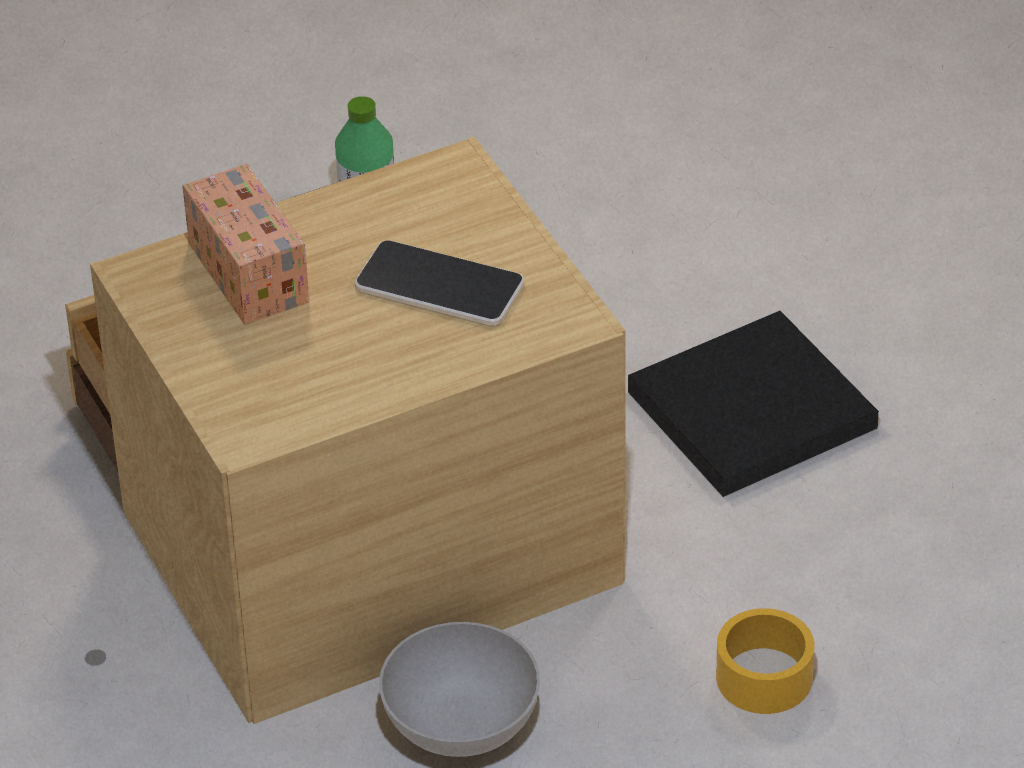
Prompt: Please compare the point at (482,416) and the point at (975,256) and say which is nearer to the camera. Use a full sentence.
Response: When the point at (482,416) and the point at (975,256) are compared by distance to the camera, the closer is the point at (482,416).

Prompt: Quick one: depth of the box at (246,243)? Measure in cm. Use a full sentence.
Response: The box at (246,243) has a depth from the camera of 329 cm.

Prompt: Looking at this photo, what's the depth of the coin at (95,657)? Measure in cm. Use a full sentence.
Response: By my estimate, the coin at (95,657) is 346 cm from the camera.

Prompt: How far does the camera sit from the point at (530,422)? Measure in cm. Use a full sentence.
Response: Seen from the camera, the point at (530,422) lies at a depth of 331 cm.

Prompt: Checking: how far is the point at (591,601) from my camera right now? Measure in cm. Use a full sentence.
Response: The z-distance from the camera to the point at (591,601) is 351 cm.

